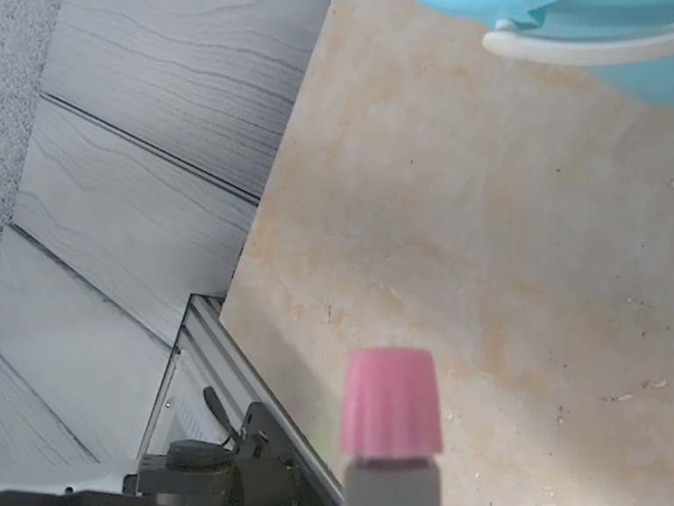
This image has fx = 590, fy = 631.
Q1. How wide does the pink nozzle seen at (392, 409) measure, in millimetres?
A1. 14 millimetres

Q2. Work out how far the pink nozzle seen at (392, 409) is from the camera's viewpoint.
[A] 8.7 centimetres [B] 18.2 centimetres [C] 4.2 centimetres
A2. [A]

